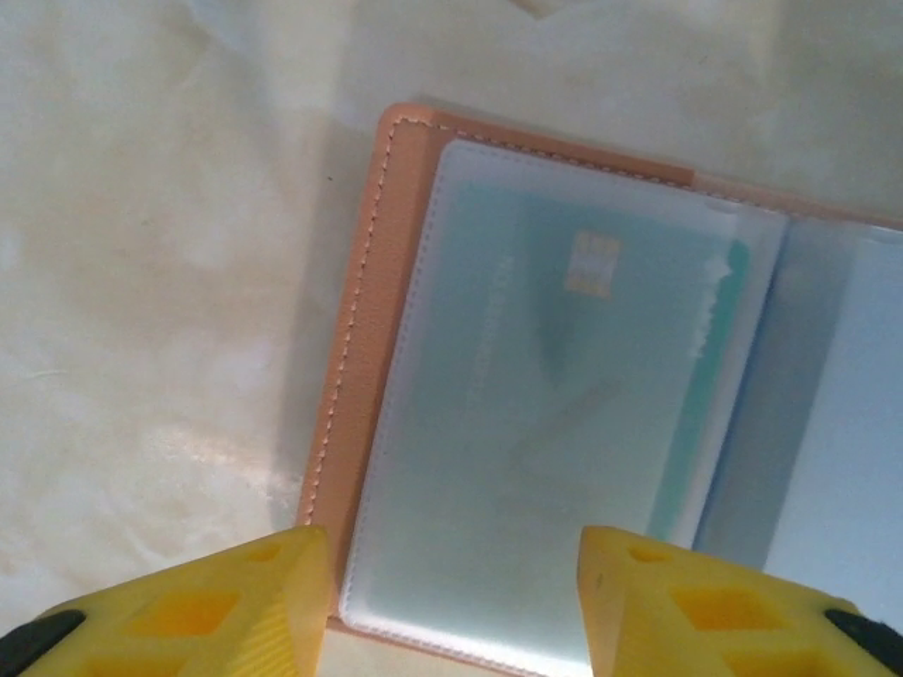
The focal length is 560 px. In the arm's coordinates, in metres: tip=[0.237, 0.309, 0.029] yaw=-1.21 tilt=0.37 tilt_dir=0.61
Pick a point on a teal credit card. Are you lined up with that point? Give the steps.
Teal credit card: pixel (565, 381)
Going straight down, the gripper lands at: (461, 523)
Offset right in the image ≈ 0.019 m
Offset up in the image ≈ 0.028 m
Image right, in the arm's axes = (cos(yaw), sin(yaw)) = (cos(-1.21), sin(-1.21)) = (0.353, -0.936)
Image up, in the arm's axes = (-sin(yaw), cos(yaw)) = (0.936, 0.353)
Move = offset right × image right + offset up × image up = 0.019 × (0.353, -0.936) + 0.028 × (0.936, 0.353) = (0.033, -0.008) m
Target = tip + move = (0.237, 0.309) + (0.033, -0.008) = (0.270, 0.301) m
Length of the move = √(0.033² + (-0.008)²) = 0.034 m
Lined up (within 0.02 m)? 0.034 ≥ 0.02, so no
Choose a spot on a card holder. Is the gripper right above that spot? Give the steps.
Card holder: pixel (356, 353)
Going straight down, the gripper lands at: (461, 523)
Offset right in the image ≈ -0.020 m
Offset up in the image ≈ 0.032 m
Image right, in the arm's axes = (cos(yaw), sin(yaw)) = (cos(-1.21), sin(-1.21)) = (0.353, -0.936)
Image up, in the arm's axes = (-sin(yaw), cos(yaw)) = (0.936, 0.353)
Move = offset right × image right + offset up × image up = -0.020 × (0.353, -0.936) + 0.032 × (0.936, 0.353) = (0.023, 0.030) m
Target = tip + move = (0.237, 0.309) + (0.023, 0.030) = (0.260, 0.339) m
Length of the move = √(0.023² + 0.030²) = 0.038 m
Lined up (within 0.02 m)? 0.038 ≥ 0.02, so no
